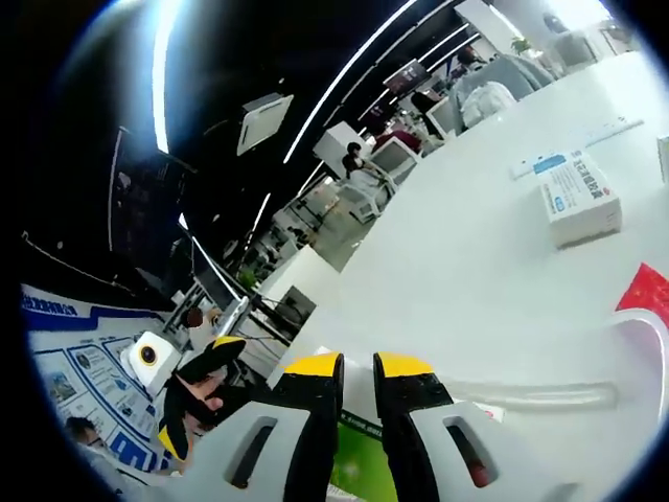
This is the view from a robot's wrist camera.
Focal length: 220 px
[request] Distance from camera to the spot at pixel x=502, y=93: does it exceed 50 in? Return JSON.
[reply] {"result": false}
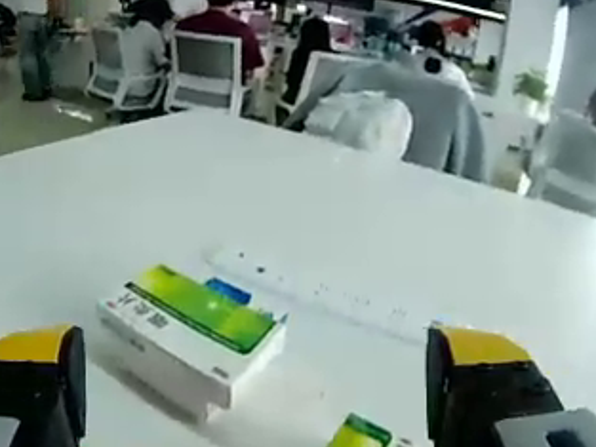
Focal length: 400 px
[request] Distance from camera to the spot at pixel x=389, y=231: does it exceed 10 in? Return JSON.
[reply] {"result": true}
